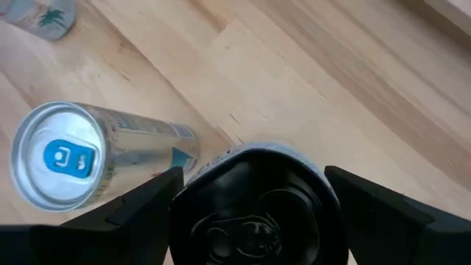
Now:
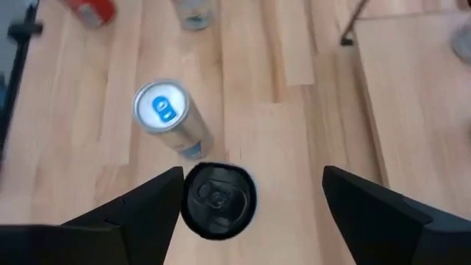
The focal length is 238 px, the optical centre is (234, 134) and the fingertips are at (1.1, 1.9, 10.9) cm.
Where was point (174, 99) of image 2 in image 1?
[73, 129]
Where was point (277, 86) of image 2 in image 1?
[209, 12]
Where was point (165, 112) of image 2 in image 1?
[76, 160]
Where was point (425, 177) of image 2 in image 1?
out of view
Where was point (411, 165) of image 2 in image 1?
out of view
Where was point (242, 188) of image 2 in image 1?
[283, 184]
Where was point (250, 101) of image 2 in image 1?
[194, 54]
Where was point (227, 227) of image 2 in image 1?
out of view
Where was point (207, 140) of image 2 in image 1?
[184, 137]
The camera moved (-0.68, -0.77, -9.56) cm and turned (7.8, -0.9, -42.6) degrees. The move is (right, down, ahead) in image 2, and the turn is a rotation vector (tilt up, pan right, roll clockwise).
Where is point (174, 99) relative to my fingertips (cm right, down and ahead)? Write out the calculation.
Same point in image 1: (73, 129)
Lens distortion: small
With the camera's turn undone = (73, 129) rotated by (-7.8, 0.9, 42.6) degrees = (115, 55)
Shift in x = 115 - 174 = -59 px
Pixels from centre = 115 - 234 = -119 px
Depth = (focal length × move right - pixels from centre × move ahead) / shift = (238 × (-0.68) - (-119) × (-9.56)) / (-59) = (-161.84 - 1137.64) / (-59) = -1299.48 / (-59) = 22.0 cm
Right of the camera = (x - centre x) × depth / focal length = (174 - 234) × 22.0 / 238 = -5.5 cm
Down from the camera = (y - centre y) × depth / focal length = (99 - 134) × 22.0 / 238 = -3.2 cm
Offset = (right, down, depth) - fingertips = (-5.5, -3.2, 22.0) - (1.1, 1.9, 10.9) = (-6.6, -5.1, 11.1) cm
Between the fingers? no
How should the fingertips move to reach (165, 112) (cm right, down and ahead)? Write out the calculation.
Same point in image 1: (76, 160)
Lens distortion: small
With the camera's turn undone = (76, 160) rotated by (-7.8, 0.9, 42.6) degrees = (95, 78)
Shift in x = 95 - 165 = -70 px
Pixels from centre = 95 - 234 = -139 px
Depth = (focal length × move right - pixels from centre × move ahead) / shift = (238 × (-0.68) - (-139) × (-9.56)) / (-70) = (-161.84 - 1328.84) / (-70) = -1490.68 / (-70) = 21.3 cm
Right of the camera = (x - centre x) × depth / focal length = (165 - 234) × 21.3 / 238 = -6.2 cm
Down from the camera = (y - centre y) × depth / focal length = (112 - 134) × 21.3 / 238 = -2.0 cm
Offset = (right, down, depth) - fingertips = (-6.2, -2.0, 21.3) - (1.1, 1.9, 10.9) = (-7.3, -3.9, 10.4) cm
Between the fingers? no
